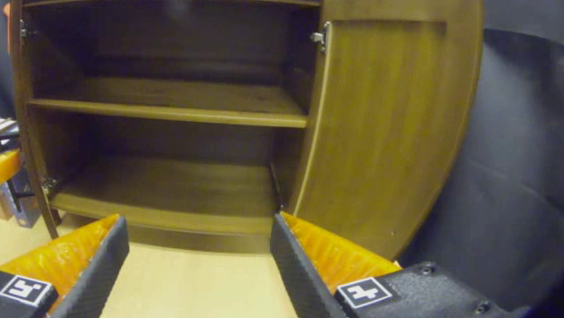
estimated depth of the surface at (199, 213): 63 centimetres
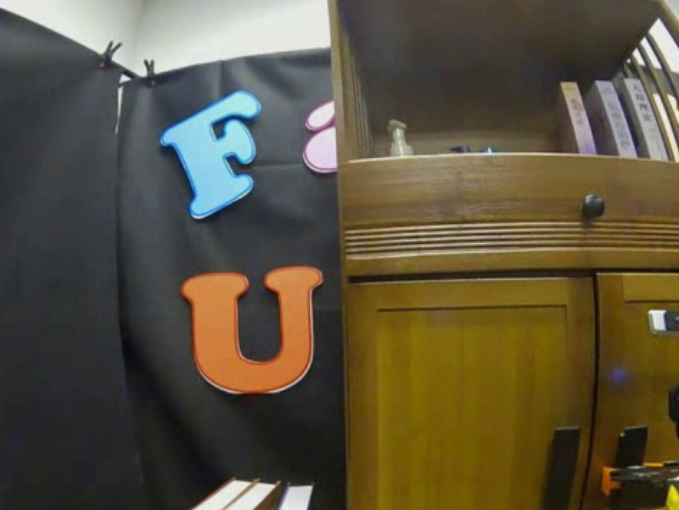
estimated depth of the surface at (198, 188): 99 centimetres
